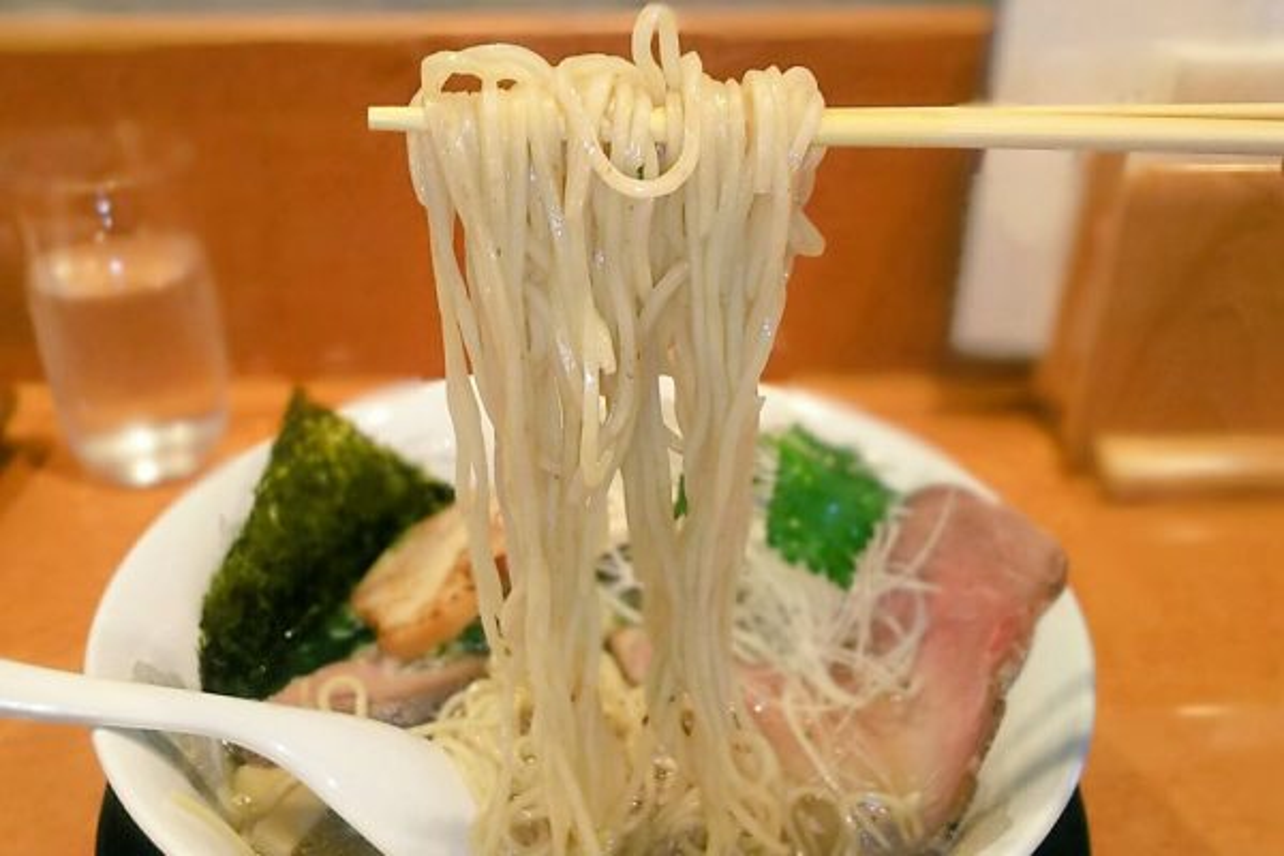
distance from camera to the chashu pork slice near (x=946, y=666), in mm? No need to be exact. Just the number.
401
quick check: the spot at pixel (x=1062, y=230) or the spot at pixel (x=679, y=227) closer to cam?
spot at pixel (x=679, y=227)
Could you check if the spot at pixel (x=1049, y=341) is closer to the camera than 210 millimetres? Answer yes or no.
no
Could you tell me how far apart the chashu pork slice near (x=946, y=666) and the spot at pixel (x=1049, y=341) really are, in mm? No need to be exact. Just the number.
134
